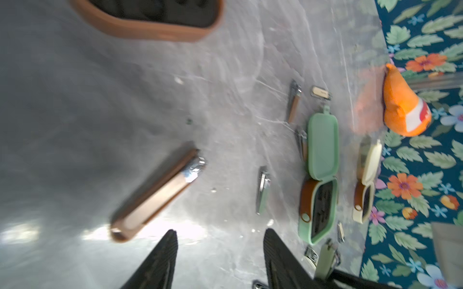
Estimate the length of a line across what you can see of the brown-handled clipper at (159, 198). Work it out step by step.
Actual size ≈ 1.8 cm
Edge pixels: (149, 188), (166, 205)
Apparent size = √((166 - 149)² + (205 - 188)²) = 24 px
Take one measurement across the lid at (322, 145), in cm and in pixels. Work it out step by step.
Actual size ≈ 11.1 cm
Edge pixels: (322, 113), (323, 179)
Apparent size = √((323 - 322)² + (179 - 113)²) = 66 px
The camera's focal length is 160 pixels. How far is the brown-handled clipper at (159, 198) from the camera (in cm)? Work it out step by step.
Distance = focal length × actual size / apparent size = 160 × 1.8 / 24 = 12.0 cm
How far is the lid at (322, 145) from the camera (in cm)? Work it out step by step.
Distance = focal length × actual size / apparent size = 160 × 11.1 / 66 = 26.9 cm
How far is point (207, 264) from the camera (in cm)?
17.1
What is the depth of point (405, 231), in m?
0.582
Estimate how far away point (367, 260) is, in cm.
63.3
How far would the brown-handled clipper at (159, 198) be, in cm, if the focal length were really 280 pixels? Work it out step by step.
Distance = focal length × actual size / apparent size = 280 × 1.8 / 24 = 21.0 cm
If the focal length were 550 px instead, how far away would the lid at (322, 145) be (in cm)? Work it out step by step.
Distance = focal length × actual size / apparent size = 550 × 11.1 / 66 = 92.5 cm
